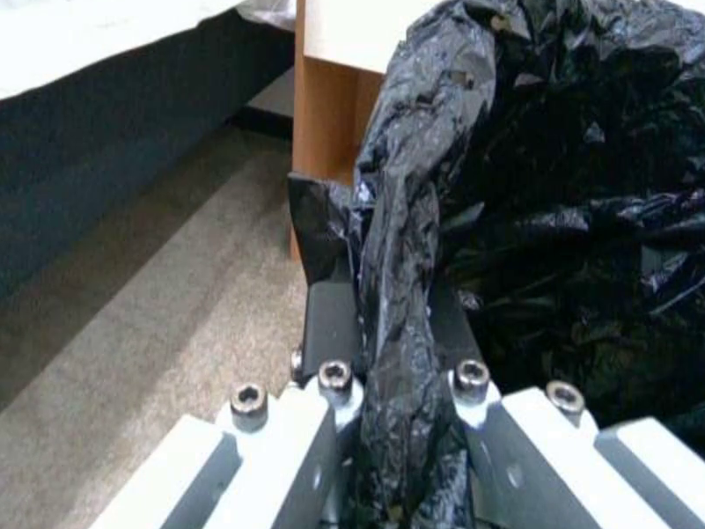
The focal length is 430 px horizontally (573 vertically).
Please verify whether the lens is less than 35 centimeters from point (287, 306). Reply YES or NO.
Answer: NO
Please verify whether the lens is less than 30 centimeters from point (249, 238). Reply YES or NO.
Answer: NO
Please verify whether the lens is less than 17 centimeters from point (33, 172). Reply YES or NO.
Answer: NO
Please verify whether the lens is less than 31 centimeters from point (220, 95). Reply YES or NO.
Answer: NO
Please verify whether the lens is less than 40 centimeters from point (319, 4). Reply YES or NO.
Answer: NO
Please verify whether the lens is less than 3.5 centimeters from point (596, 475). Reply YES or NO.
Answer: NO
